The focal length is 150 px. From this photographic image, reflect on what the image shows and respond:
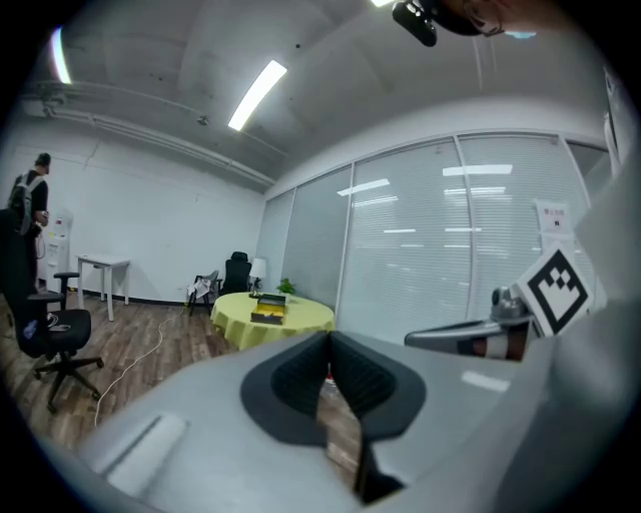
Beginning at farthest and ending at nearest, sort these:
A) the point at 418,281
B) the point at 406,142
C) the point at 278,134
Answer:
the point at 278,134, the point at 406,142, the point at 418,281

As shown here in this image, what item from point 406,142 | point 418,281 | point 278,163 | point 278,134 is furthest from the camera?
point 278,163

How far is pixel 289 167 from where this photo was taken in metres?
2.646

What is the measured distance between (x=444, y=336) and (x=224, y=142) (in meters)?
3.849

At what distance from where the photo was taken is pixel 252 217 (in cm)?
313.8

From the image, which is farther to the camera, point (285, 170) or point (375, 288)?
point (285, 170)

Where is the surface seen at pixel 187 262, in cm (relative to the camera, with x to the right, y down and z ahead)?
(-247.4, 10.5, 223.8)

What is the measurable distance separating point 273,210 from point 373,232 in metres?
2.114

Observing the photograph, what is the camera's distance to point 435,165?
101.4cm

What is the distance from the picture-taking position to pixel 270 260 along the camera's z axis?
253.0cm

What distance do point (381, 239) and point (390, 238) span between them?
82 millimetres

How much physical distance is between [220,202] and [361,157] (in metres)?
2.723

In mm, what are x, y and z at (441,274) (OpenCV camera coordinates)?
(859, 128, 926)

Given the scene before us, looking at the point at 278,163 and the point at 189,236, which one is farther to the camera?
the point at 278,163

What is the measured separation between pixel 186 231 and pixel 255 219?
1442 millimetres

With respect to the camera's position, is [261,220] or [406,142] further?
[261,220]

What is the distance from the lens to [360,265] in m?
1.393

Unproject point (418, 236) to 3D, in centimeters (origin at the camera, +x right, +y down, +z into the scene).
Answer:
(75.8, -15.4, 107.6)

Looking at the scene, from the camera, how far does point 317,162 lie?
207.9cm

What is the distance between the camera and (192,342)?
130.4cm

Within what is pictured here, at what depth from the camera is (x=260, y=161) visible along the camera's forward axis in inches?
117.42

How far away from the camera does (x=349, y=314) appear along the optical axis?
1381mm

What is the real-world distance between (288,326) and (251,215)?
2.962 metres
